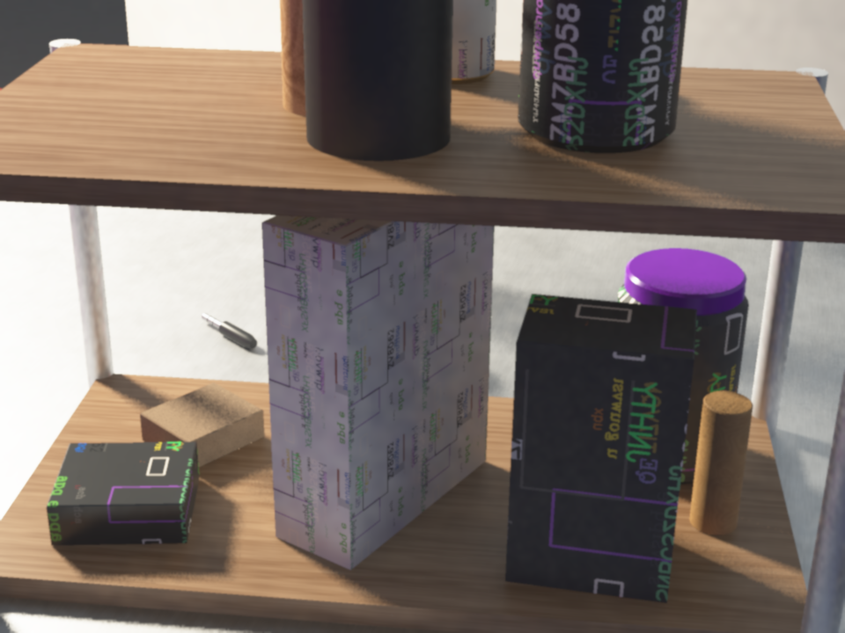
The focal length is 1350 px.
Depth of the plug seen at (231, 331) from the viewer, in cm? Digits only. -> 110.9
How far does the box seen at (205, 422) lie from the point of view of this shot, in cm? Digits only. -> 92.3
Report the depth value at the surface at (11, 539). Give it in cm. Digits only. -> 83.7
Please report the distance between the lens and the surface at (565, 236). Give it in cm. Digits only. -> 132.5
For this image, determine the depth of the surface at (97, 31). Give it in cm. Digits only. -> 449.4
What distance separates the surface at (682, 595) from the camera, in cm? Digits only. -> 79.4
